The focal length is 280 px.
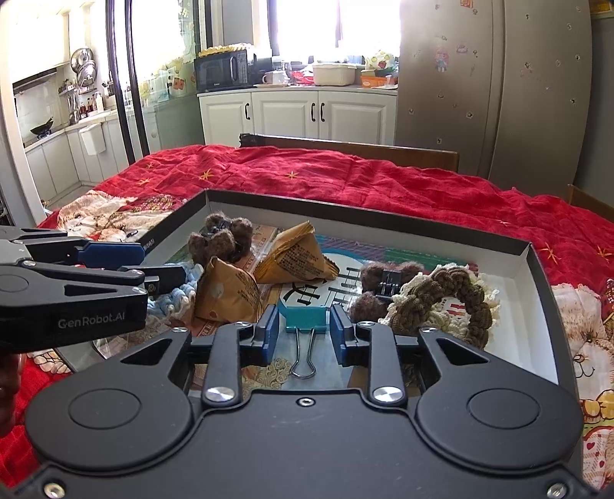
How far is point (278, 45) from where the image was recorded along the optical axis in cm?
179.3

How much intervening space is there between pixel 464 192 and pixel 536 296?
0.209 metres

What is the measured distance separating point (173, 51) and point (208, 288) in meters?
2.203

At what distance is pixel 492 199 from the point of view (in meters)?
0.323

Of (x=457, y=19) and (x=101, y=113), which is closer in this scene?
(x=457, y=19)

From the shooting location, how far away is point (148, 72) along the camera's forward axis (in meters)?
1.476

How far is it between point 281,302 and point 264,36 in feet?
7.306

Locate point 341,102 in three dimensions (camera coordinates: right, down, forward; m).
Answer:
(0.205, -0.780, 1.471)

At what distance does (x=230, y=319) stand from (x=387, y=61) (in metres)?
1.740

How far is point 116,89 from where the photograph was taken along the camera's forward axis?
1.238 meters

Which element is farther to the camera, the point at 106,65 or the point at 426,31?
the point at 106,65

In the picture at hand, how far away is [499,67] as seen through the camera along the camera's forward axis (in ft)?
2.553

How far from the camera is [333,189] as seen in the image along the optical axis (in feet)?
1.133

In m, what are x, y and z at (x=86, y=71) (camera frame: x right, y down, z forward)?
(-2.721, -2.110, 2.285)

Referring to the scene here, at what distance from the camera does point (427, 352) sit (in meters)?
0.073

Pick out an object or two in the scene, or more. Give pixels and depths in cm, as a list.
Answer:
- teal binder clip (306, 322): 17.7 cm

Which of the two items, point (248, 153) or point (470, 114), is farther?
point (470, 114)

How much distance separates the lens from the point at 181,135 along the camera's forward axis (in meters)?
1.933
